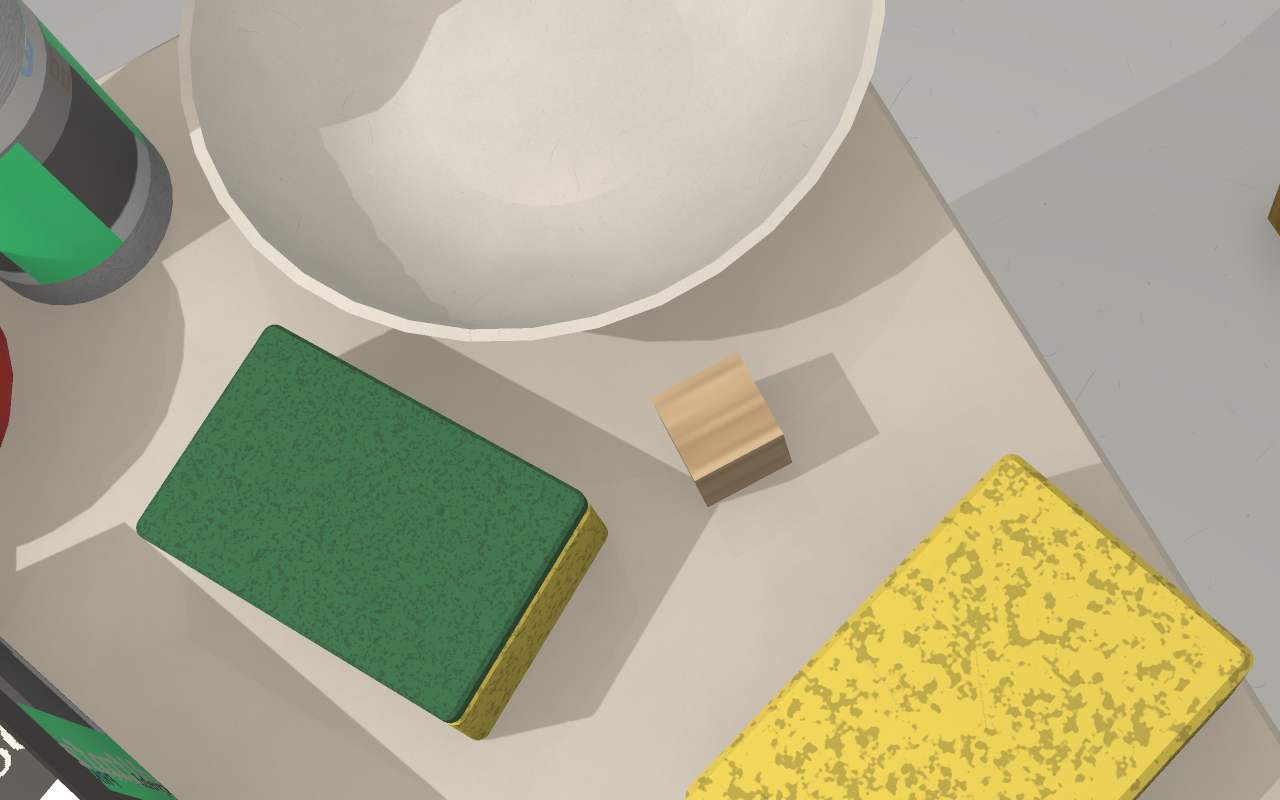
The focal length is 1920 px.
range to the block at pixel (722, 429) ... 44.1 cm
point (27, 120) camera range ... 43.7 cm
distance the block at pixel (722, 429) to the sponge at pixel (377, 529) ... 8.2 cm
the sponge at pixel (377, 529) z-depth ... 43.7 cm
